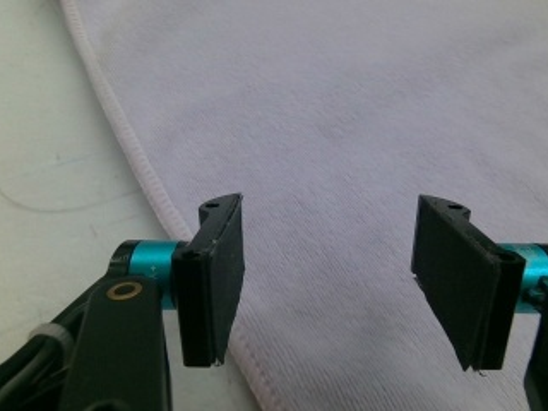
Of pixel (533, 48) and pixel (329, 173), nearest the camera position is pixel (329, 173).
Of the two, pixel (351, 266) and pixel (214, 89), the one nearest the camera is pixel (351, 266).
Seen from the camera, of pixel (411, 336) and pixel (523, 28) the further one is pixel (523, 28).
